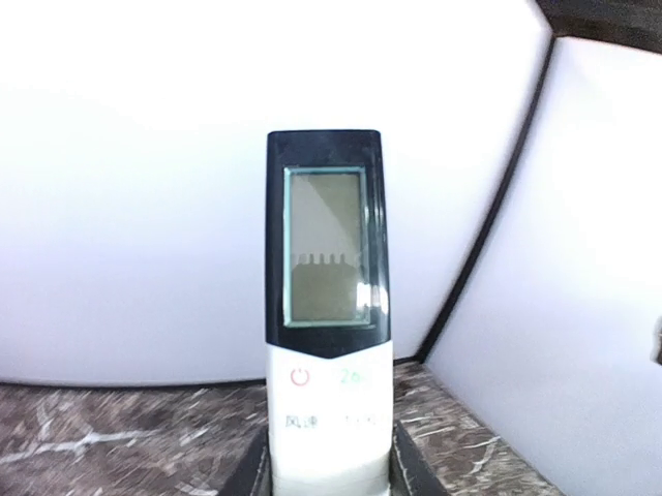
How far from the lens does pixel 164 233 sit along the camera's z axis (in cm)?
42.9

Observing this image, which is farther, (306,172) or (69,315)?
(69,315)

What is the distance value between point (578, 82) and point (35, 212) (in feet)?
3.515

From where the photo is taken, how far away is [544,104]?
71.5cm

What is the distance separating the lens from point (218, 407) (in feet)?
1.695

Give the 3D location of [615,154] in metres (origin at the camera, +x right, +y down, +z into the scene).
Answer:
(0.640, -0.207, 0.569)

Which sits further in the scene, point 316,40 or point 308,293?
point 316,40

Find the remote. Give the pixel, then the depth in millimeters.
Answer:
(329,310), 79 millimeters

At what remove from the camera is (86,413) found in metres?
0.387

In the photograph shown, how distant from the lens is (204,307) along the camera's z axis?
50.9 cm

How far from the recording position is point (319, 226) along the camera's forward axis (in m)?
0.082

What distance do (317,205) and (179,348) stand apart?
0.514m

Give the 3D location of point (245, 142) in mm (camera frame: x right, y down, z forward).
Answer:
(-98, -138, 437)

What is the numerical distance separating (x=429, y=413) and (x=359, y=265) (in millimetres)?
730

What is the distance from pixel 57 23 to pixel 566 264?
0.961m

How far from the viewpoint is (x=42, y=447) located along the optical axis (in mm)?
302

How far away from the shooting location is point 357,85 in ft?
1.583

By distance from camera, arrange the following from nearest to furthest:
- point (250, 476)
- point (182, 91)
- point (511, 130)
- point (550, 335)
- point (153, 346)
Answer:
point (250, 476) < point (182, 91) < point (153, 346) < point (550, 335) < point (511, 130)
